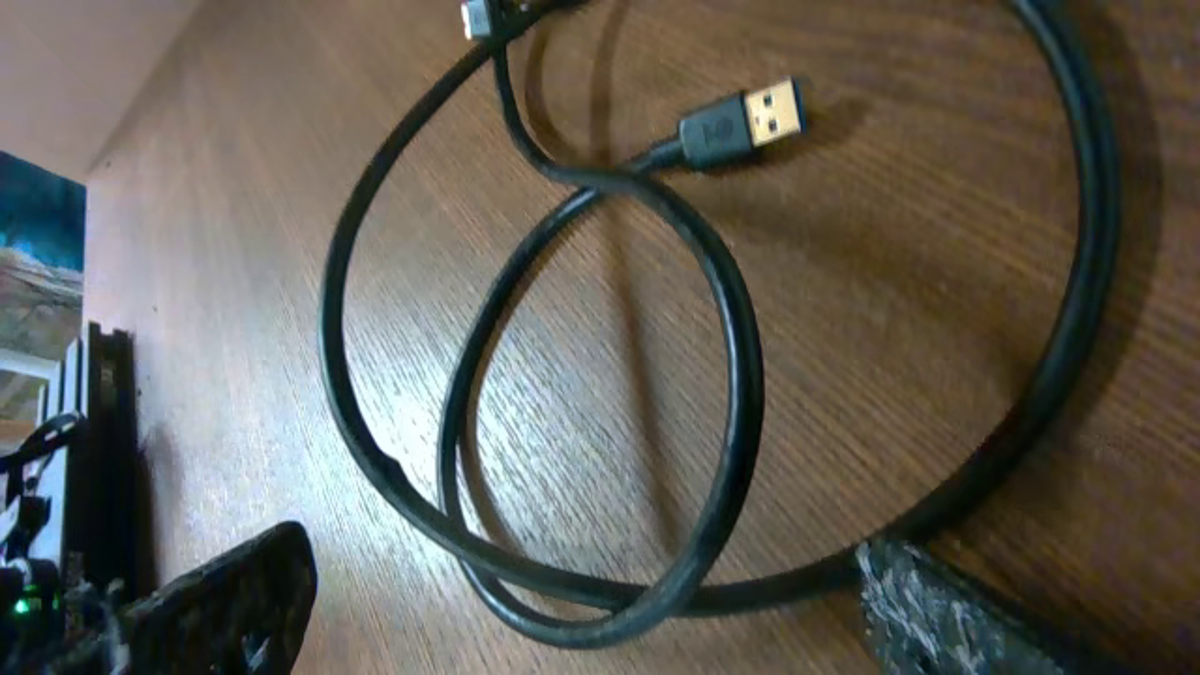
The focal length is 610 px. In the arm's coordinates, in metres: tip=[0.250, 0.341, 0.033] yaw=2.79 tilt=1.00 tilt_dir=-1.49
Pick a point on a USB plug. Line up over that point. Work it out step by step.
USB plug: at (756, 119)
Spot straight below the gripper: (649, 568)
Error right in the image ≈ 0.026 m
Error up in the image ≈ 0.102 m
Image right, in the arm's axes = (cos(yaw), sin(yaw)) = (cos(2.79), sin(2.79)) = (-0.939, 0.344)
Image up, in the arm's axes = (-sin(yaw), cos(yaw)) = (-0.344, -0.939)
Move = error right * image right + error up * image up = 0.026 * (-0.939, 0.344) + 0.102 * (-0.344, -0.939) = (-0.060, -0.087) m
Target = tip + move = (0.250, 0.341) + (-0.060, -0.087) = (0.190, 0.254) m
Distance to move = sqrt((-0.060)^2 + (-0.087)^2) = 0.106 m
Lined up before moving (within 0.02 m)? 0.106 >= 0.02, so no
